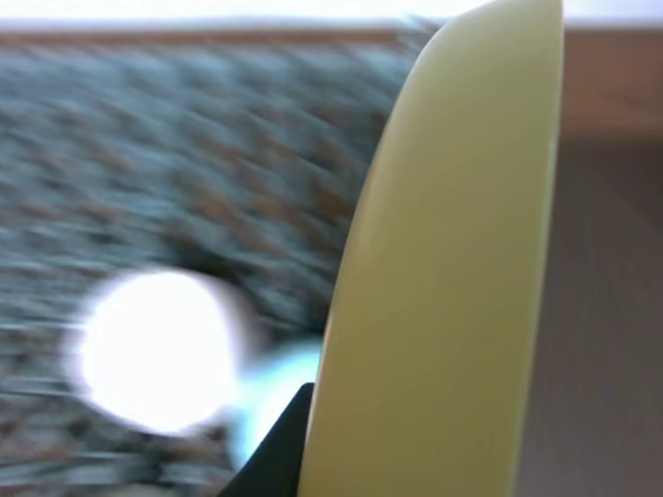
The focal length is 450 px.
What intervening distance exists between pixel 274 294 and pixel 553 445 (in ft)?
0.84

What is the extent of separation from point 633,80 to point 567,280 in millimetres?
251

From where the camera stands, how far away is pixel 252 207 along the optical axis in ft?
1.38

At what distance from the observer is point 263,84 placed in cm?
46.5

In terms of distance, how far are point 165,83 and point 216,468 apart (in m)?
0.37

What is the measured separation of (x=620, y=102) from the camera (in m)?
0.46

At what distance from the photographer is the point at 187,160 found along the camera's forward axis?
0.44 meters

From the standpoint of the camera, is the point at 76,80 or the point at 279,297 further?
the point at 76,80

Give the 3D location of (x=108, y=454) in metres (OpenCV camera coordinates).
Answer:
(-0.171, 0.159, 0.349)

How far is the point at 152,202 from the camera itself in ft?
1.40

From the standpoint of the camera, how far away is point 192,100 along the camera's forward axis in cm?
46.5

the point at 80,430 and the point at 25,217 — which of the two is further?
the point at 25,217

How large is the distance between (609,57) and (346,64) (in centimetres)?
29.3

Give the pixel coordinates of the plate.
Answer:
(445, 278)

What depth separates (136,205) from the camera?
427 mm

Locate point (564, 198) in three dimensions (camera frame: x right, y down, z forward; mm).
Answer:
(222, -48, 417)

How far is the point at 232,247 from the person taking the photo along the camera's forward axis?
0.41 meters

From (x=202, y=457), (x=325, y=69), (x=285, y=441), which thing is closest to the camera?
(x=285, y=441)
